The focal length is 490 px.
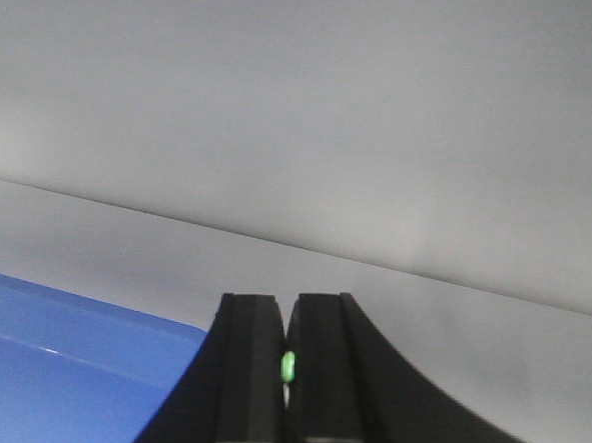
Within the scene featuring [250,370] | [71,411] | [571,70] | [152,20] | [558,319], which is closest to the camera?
[250,370]

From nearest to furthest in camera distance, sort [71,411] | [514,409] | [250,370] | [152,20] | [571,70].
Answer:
1. [250,370]
2. [71,411]
3. [514,409]
4. [571,70]
5. [152,20]

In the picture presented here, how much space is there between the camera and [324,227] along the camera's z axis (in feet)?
1.54

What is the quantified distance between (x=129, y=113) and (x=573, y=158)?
0.40m

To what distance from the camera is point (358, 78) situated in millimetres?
412

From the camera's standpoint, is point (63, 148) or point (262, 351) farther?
point (63, 148)

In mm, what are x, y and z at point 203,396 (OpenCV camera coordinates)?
(-15, 28, 79)

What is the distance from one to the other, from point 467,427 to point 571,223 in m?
0.39

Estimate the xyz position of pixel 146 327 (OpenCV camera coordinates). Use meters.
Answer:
(-0.088, 0.062, 0.292)

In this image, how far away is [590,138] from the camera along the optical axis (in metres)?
0.38

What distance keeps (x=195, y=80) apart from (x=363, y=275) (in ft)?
0.78

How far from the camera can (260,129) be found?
0.45 meters

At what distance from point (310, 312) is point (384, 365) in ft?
0.09

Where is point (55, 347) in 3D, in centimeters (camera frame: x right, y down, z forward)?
(-14.7, 7.7, 30.6)

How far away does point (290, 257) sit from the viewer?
458 mm

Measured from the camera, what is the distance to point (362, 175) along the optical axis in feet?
1.45

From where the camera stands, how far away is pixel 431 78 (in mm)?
395

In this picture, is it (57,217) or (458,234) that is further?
(57,217)

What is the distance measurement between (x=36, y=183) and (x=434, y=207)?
431 mm

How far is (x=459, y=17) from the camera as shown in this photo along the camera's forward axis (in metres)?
0.38

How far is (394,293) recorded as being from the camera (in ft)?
1.36

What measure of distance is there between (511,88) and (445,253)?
14.8cm

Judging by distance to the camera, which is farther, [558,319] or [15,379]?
[558,319]
